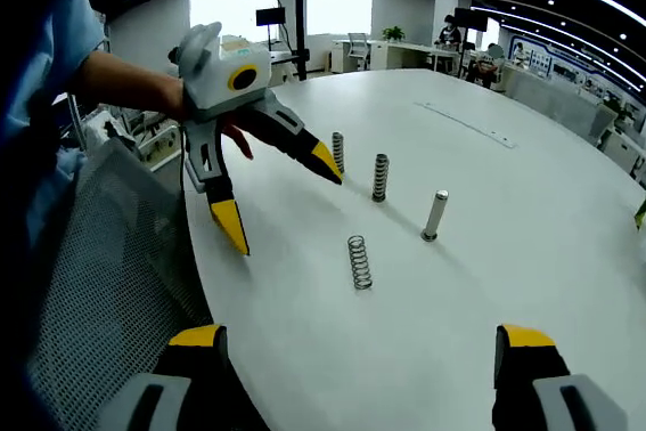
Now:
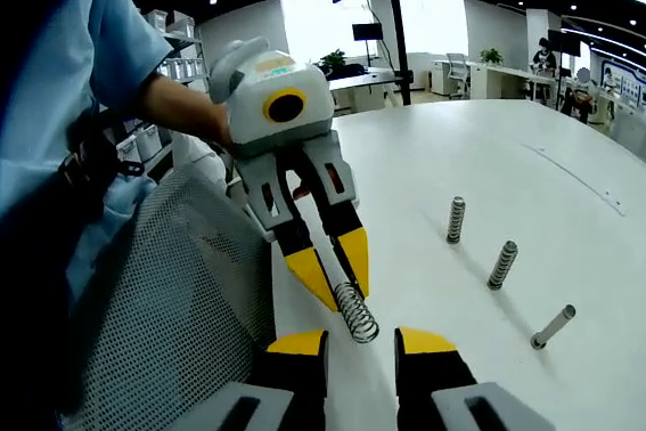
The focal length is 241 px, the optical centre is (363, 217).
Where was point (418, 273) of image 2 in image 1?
[313, 203]
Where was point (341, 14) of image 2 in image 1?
[246, 0]
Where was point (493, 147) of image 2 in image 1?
[382, 107]
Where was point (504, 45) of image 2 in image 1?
[408, 23]
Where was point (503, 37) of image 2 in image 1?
[408, 16]
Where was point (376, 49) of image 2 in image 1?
[277, 33]
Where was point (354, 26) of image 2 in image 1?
[258, 12]
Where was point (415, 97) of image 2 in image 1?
[313, 75]
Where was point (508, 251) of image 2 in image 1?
[385, 167]
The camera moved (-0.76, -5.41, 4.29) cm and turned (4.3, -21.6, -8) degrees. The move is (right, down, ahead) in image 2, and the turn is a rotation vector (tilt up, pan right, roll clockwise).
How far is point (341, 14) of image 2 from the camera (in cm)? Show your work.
Match in image 1: (246, 0)
Lens distortion: too large to triangulate
Estimated depth: about 317.1 cm
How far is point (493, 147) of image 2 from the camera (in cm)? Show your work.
Match in image 1: (382, 107)
Lens distortion: too large to triangulate
Estimated depth: about 46.2 cm
